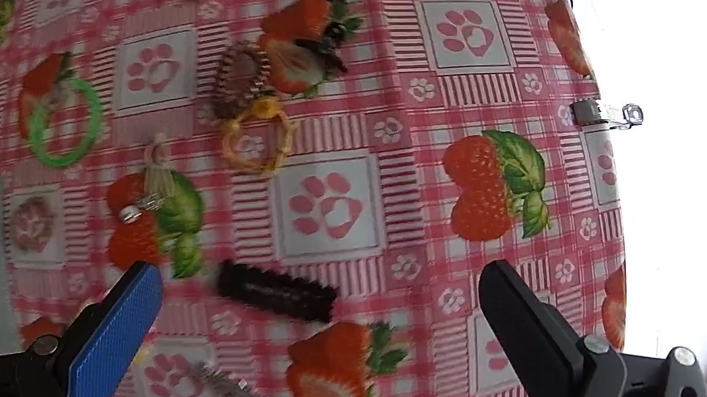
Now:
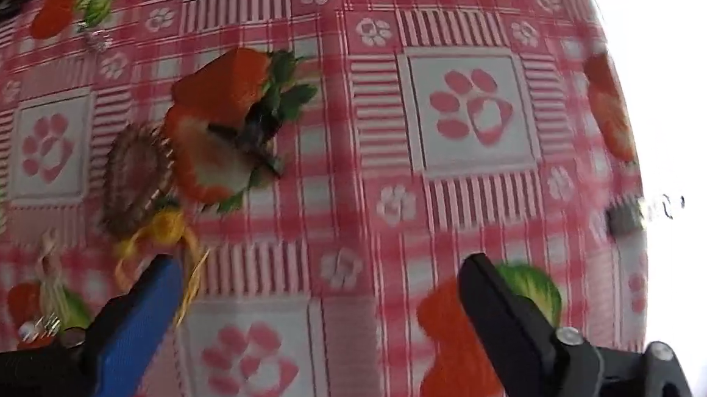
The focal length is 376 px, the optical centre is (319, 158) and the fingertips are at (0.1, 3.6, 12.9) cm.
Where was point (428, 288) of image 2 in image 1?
[448, 146]
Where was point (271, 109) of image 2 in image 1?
[341, 27]
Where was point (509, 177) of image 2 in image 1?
[495, 76]
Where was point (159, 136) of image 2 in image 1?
[257, 49]
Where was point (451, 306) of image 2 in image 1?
[465, 161]
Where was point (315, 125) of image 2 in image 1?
[364, 42]
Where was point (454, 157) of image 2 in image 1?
[456, 62]
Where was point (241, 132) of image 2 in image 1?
[321, 41]
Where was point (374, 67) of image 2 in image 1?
[400, 8]
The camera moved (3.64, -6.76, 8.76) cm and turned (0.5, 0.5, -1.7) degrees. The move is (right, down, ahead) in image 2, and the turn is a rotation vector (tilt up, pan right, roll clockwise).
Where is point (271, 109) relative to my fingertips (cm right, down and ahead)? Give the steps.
Match in image 1: (341, 27)
Lens distortion: too large to triangulate
Estimated depth ≈ 17.6 cm
Right of the camera = (x - centre x) * depth / focal length = (271 - 319) * 17.6 / 376 = -2.2 cm
Down from the camera = (y - centre y) * depth / focal length = (109 - 158) * 17.6 / 376 = -2.3 cm
Offset = (right, down, depth) - fingertips = (-2.2, -2.3, 17.6) - (0.1, 3.6, 12.9) = (-2.3, -5.9, 4.7) cm
Would closing now pinch that exact spot? no
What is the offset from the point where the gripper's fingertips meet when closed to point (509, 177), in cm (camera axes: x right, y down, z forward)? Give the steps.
Match in image 1: (495, 76)
Lens distortion: too large to triangulate
Estimated depth ≈ 17.9 cm
Right of the camera ≈ 10.0 cm
Down from the camera ≈ 1.0 cm
Offset = (right, down, depth) - fingertips = (10.0, 1.0, 17.9) - (0.1, 3.6, 12.9) = (9.9, -2.6, 5.0) cm
Would closing now pinch that exact spot? no
